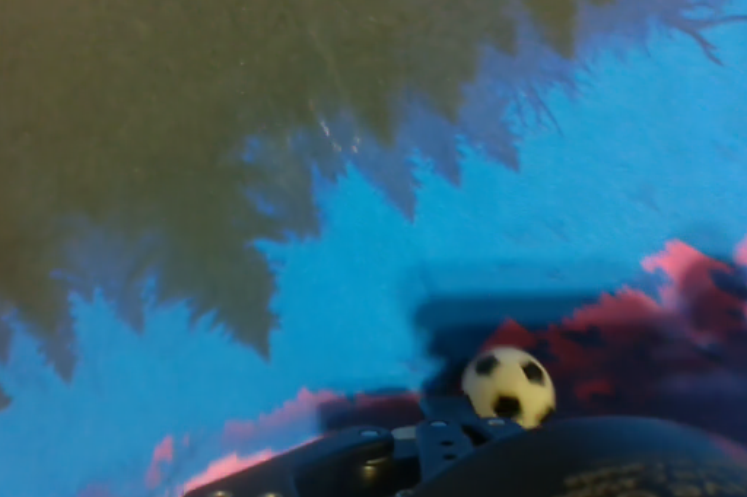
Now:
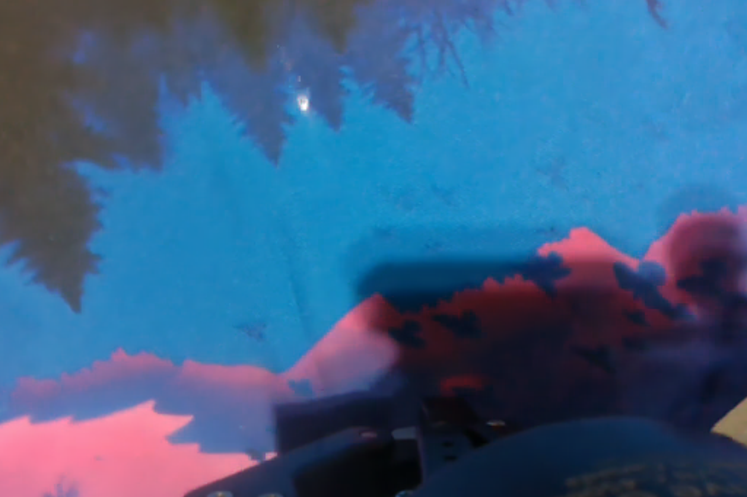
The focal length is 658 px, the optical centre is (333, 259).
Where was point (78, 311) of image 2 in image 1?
[267, 360]
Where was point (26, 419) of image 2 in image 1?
[233, 456]
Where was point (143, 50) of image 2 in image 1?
[297, 146]
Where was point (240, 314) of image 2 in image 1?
[397, 347]
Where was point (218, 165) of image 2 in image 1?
[365, 228]
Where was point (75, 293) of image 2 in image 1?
[264, 346]
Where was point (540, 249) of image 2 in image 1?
[644, 264]
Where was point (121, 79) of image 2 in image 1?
[282, 171]
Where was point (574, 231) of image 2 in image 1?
[669, 244]
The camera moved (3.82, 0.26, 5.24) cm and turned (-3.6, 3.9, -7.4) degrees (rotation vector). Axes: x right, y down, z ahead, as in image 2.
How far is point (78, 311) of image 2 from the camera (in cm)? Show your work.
Same point in image 1: (267, 360)
Lens distortion: small
Corrected for the turn = (267, 360) rotated by (3.6, -3.9, 7.4) degrees = (212, 307)
Shift in x = 212 - 78 = 134 px
Pixels from centre = 212 - 333 = -121 px
Depth = (focal length * move right - pixels from centre * move ahead) / shift = (658 * 3.82 - (-121) * 5.24) / 134 = (2513.56 - (-634.04)) / 134 = 3147.6 / 134 = 23.5 cm
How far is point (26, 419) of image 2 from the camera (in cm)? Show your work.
Same point in image 1: (233, 456)
Lens distortion: small
Corrected for the turn = (233, 456) rotated by (3.6, -3.9, 7.4) degrees = (167, 397)
Shift in x = 167 - 26 = 141 px
Pixels from centre = 167 - 333 = -166 px
Depth = (focal length * move right - pixels from centre * move ahead) / shift = (658 * 3.82 - (-166) * 5.24) / 141 = (2513.56 - (-869.84)) / 141 = 3383.4 / 141 = 24.0 cm
